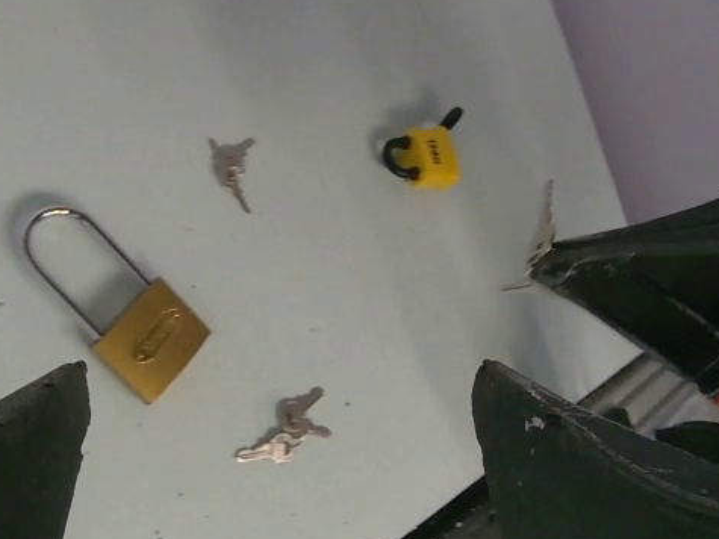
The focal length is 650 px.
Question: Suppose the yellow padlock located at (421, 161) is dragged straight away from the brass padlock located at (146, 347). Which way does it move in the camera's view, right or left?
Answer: right

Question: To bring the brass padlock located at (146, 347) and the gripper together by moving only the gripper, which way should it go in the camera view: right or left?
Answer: left

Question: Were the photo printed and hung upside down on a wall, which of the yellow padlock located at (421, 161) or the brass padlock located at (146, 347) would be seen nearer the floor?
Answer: the yellow padlock

